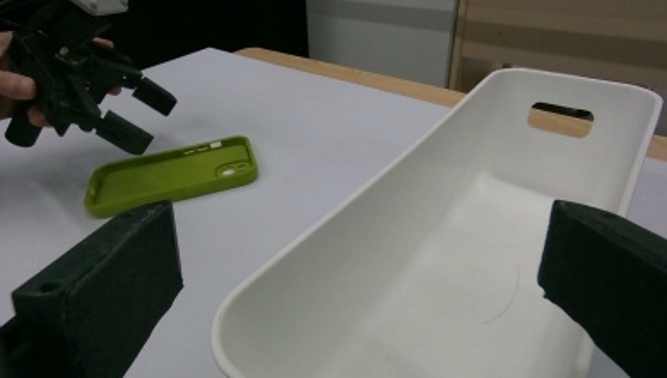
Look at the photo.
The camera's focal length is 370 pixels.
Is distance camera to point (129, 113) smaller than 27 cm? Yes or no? No
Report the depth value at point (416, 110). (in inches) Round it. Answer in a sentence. Point (416, 110) lies at roughly 17 in from the camera.
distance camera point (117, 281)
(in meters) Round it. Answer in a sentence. Along the camera's viewing axis, point (117, 281) is 0.07 m out.
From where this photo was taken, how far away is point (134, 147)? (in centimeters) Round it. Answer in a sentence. Point (134, 147) sits 31 cm from the camera.
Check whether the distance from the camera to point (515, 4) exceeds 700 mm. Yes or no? Yes
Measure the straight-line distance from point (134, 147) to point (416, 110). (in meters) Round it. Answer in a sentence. The distance separating point (134, 147) and point (416, 110) is roughly 0.30 m.
